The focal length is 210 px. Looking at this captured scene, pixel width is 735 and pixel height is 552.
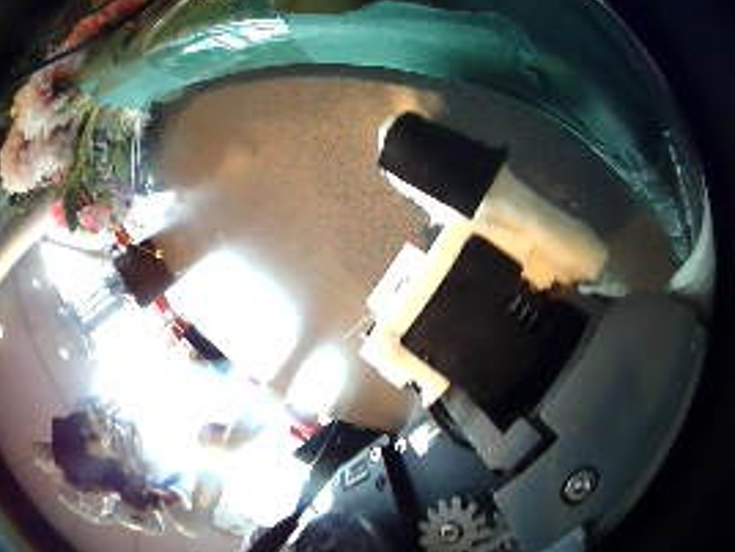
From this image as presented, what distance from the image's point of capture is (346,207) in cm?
8.7

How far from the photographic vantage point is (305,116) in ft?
0.222

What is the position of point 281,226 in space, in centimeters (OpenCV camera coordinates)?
(-4.9, -2.8, 10.8)

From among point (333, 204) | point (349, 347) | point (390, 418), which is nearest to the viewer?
point (333, 204)

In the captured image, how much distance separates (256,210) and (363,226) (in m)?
0.069

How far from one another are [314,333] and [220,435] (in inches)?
21.94

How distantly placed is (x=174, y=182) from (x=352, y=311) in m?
0.196

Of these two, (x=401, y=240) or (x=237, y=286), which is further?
(x=237, y=286)

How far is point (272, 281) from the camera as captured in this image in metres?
0.145

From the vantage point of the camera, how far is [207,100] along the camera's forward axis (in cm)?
7.1

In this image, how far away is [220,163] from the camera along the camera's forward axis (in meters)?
0.096

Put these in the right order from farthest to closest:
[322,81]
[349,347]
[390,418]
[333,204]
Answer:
1. [390,418]
2. [349,347]
3. [333,204]
4. [322,81]

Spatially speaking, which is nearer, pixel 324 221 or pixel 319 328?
pixel 324 221

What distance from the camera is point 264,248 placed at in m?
0.126

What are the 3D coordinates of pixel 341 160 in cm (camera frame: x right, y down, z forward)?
(-0.9, -4.6, 7.5)

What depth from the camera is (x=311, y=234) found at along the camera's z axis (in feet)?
0.342

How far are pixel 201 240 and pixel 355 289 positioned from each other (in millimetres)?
163

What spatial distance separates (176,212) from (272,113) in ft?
0.575

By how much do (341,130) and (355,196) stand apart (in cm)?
2.7

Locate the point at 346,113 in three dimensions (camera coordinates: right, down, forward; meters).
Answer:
(-0.006, -0.059, 0.063)

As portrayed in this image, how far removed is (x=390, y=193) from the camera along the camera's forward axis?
0.252ft

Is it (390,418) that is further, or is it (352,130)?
(390,418)

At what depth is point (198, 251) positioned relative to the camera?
17.3 cm
